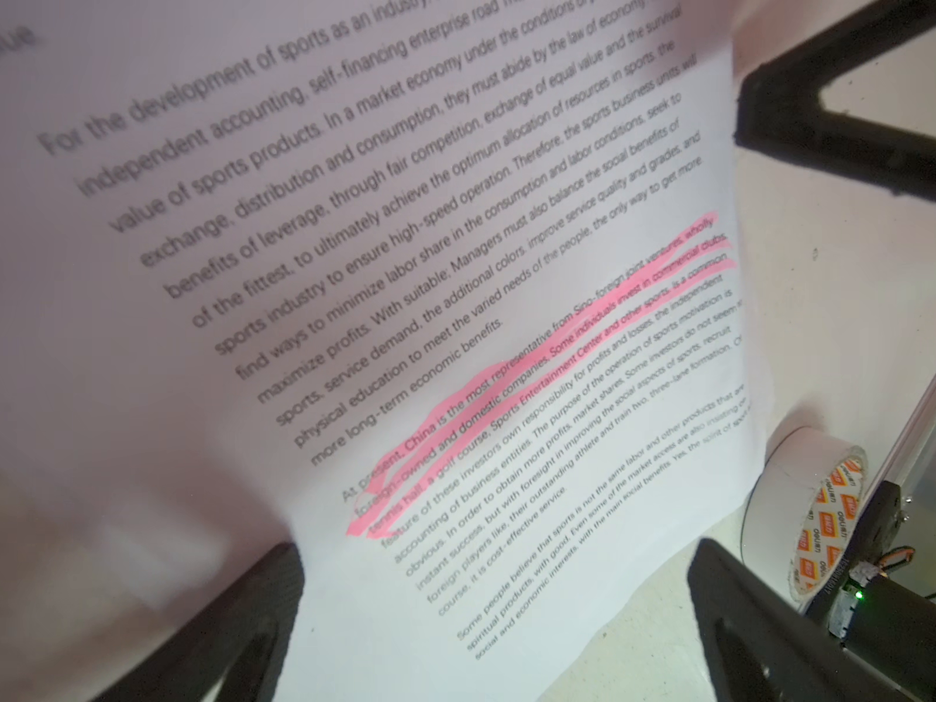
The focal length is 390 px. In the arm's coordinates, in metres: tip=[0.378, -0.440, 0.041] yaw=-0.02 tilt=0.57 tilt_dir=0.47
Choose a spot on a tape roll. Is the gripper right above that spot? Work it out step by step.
Tape roll: at (802, 510)
Where the gripper would land: (441, 514)
Offset right in the image ≈ 0.191 m
Offset up in the image ≈ -0.050 m
Image right, in the arm's axes = (cos(yaw), sin(yaw)) = (cos(-0.02), sin(-0.02)) = (1.000, -0.020)
Image up, in the arm's axes = (-sin(yaw), cos(yaw)) = (0.020, 1.000)
Move = offset right × image right + offset up × image up = 0.191 × (1.000, -0.020) + (-0.050) × (0.020, 1.000) = (0.190, -0.054) m
Target = tip + move = (0.378, -0.440) + (0.190, -0.054) = (0.568, -0.494) m
Distance to move = √(0.190² + (-0.054)²) = 0.198 m
Lined up (within 0.02 m)? 0.198 ≥ 0.02, so no
